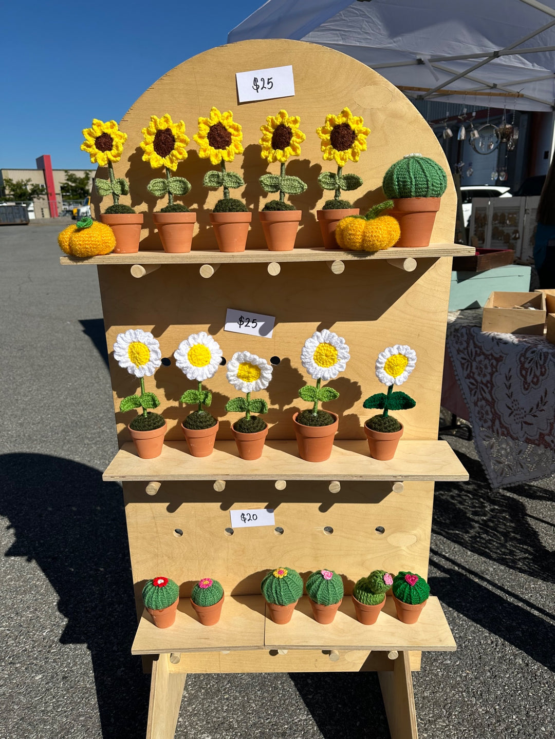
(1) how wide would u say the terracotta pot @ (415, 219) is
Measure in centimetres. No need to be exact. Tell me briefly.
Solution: Approximately 8 cm.
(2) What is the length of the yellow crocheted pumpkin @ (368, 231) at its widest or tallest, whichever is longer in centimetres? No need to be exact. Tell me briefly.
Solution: Roughly 9 cm.
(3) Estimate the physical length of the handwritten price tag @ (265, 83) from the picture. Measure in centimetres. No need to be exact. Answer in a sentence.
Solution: I'd guess 9 cm.
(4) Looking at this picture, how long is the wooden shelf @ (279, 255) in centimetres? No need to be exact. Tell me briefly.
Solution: Roughly 62 cm.
